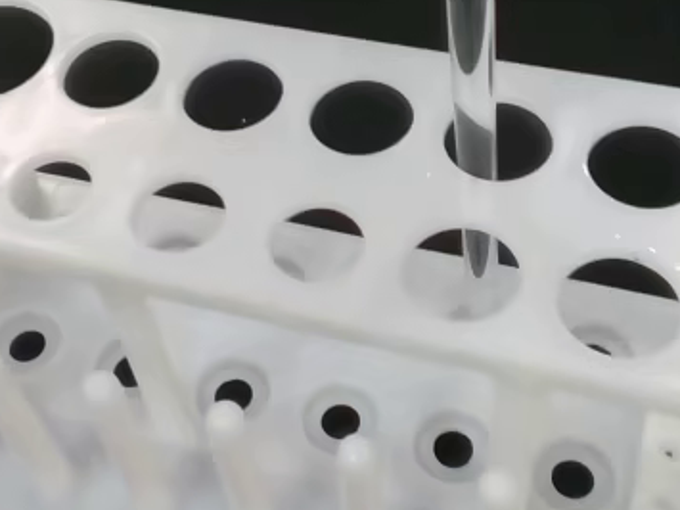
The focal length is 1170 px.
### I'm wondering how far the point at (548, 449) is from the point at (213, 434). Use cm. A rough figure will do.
10cm

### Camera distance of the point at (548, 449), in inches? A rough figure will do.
11in

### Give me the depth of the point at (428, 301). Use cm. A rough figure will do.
22cm

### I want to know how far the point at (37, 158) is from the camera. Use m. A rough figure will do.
0.24m

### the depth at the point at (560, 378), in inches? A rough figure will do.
8in

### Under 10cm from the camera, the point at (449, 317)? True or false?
false

